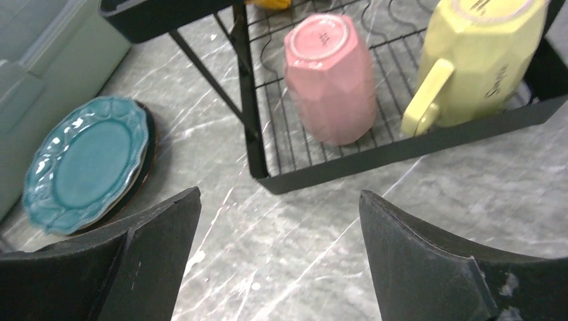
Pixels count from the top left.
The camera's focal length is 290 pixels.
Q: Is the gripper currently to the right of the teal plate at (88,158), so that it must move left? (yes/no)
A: yes
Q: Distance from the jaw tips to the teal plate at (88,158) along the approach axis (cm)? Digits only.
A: 18.4
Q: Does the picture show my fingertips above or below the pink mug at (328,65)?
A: below
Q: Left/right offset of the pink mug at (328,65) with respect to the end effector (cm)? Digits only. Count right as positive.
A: +3.5
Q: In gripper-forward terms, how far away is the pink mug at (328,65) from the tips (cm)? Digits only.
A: 11.5
